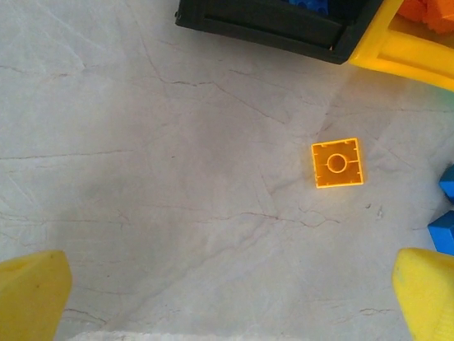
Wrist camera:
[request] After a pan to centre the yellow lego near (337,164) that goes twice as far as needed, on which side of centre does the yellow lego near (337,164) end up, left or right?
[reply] left
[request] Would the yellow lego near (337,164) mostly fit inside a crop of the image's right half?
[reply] yes
